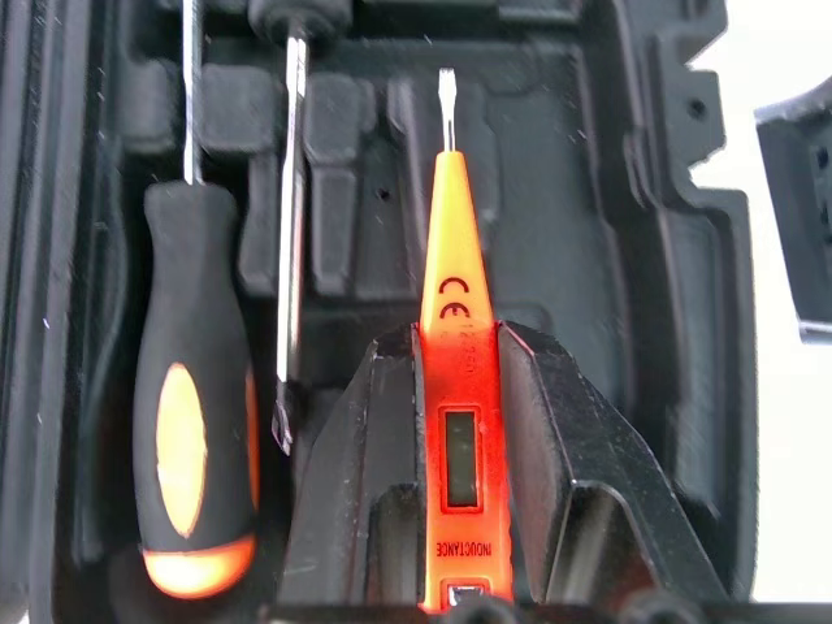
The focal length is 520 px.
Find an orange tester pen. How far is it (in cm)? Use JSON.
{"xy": [451, 378], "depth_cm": 9.3}
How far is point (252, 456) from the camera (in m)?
0.106
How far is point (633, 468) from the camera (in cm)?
6.3
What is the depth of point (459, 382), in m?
0.093
